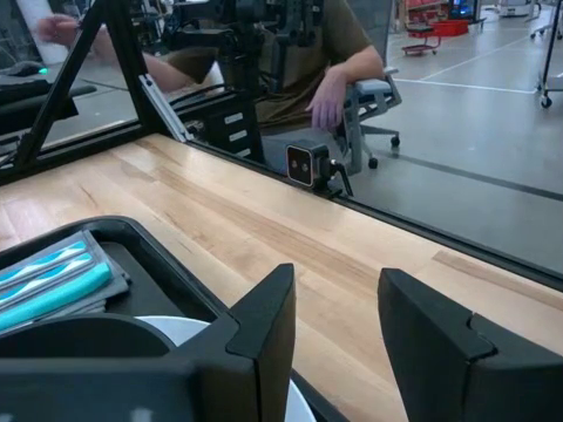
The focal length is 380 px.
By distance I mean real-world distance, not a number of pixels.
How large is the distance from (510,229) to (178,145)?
4.775 feet

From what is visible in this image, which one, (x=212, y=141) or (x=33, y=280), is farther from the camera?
(x=212, y=141)

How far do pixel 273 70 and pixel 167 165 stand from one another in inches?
15.43

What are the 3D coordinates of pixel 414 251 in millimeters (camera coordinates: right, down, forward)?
(114, 35, 317)

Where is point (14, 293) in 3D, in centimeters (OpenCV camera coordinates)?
(-21.7, 6.7, 31.8)

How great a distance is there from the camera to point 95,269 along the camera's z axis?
0.32 meters

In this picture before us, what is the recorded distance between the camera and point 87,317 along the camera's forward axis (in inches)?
8.64

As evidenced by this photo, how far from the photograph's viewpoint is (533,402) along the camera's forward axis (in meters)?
0.04

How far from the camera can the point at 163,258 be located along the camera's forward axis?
342 mm

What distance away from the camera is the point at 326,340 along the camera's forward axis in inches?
9.79

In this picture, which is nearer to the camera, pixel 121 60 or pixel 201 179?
pixel 201 179

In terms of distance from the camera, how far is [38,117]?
0.63 meters

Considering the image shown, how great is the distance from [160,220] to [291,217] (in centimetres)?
15.7

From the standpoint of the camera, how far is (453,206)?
173.1 centimetres

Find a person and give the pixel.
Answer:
(327, 59)

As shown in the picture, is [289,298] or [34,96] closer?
[289,298]

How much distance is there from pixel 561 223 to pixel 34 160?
1820 millimetres

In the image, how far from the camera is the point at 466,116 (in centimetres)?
269.8
